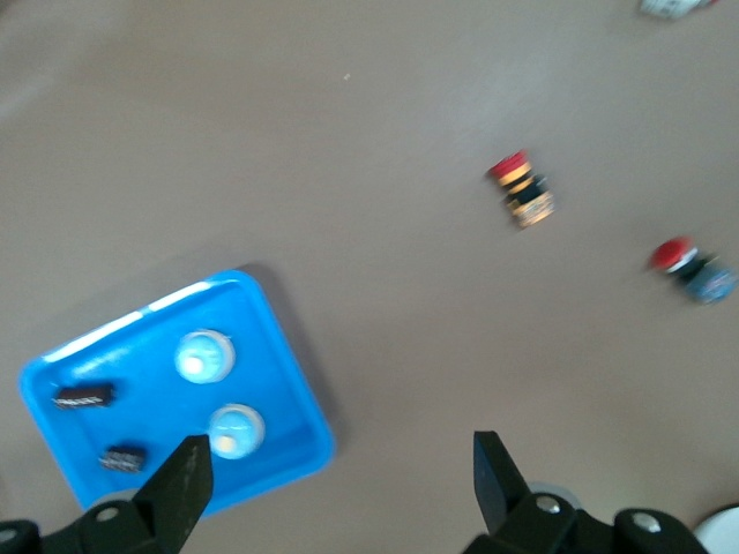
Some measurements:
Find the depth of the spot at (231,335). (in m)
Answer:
0.545
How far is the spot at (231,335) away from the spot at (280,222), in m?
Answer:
0.151
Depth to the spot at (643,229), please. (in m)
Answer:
0.507
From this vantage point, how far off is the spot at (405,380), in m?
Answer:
0.544
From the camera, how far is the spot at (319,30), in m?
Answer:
0.502
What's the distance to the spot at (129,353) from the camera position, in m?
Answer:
0.554
